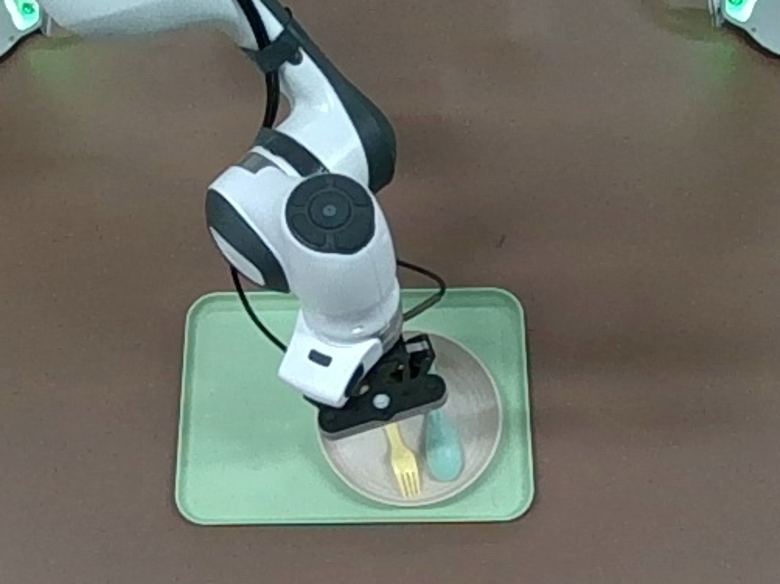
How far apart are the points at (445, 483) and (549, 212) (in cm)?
36.2
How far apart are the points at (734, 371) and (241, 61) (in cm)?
70.8
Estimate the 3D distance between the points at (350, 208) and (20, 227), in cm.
60.7
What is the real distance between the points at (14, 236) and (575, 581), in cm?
75.9
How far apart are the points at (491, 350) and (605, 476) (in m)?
0.19
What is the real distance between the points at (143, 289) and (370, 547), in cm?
40.1
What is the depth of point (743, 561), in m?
1.06
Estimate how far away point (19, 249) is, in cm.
121.6
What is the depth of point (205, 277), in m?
1.19
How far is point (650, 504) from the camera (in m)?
1.09
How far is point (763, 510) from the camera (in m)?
1.08
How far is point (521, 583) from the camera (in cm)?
106.5
